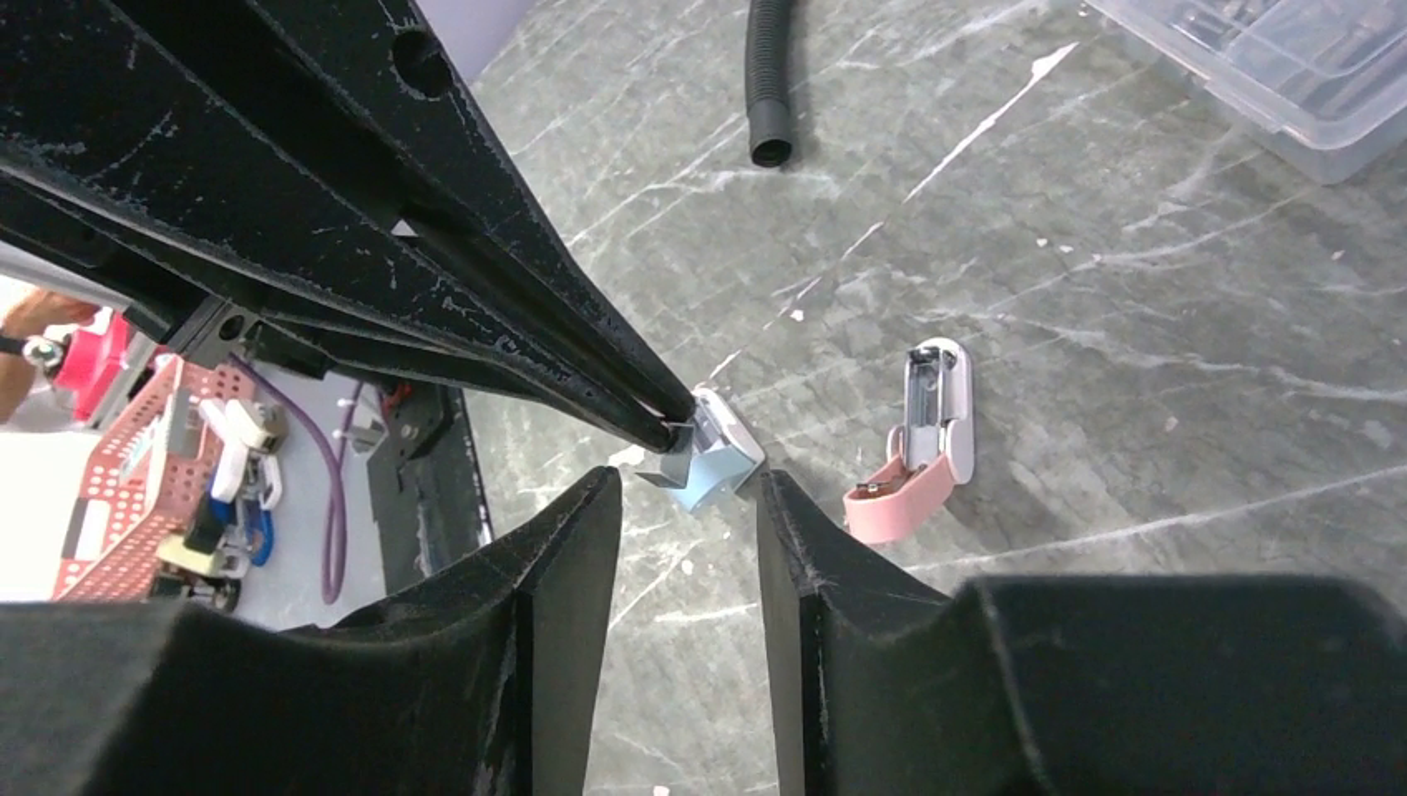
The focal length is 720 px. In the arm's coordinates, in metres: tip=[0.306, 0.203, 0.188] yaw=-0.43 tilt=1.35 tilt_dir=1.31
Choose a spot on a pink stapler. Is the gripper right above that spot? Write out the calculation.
Pink stapler: pixel (896, 498)
Spot straight below the gripper: (985, 591)
Gap right in the image ≈ -0.004 m
Gap up in the image ≈ 0.023 m
Image right, in the arm's axes = (cos(yaw), sin(yaw)) = (cos(-0.43), sin(-0.43)) = (0.909, -0.417)
Image up, in the arm's axes = (-sin(yaw), cos(yaw)) = (0.417, 0.909)
Move = gap right · image right + gap up · image up = -0.004 · (0.909, -0.417) + 0.023 · (0.417, 0.909) = (0.006, 0.023) m
Goal = tip + move = (0.306, 0.203) + (0.006, 0.023) = (0.312, 0.226) m
Length of the move = √(0.006² + 0.023²) = 0.024 m
Lined up (within 0.02 m)? 0.024 ≥ 0.02, so no
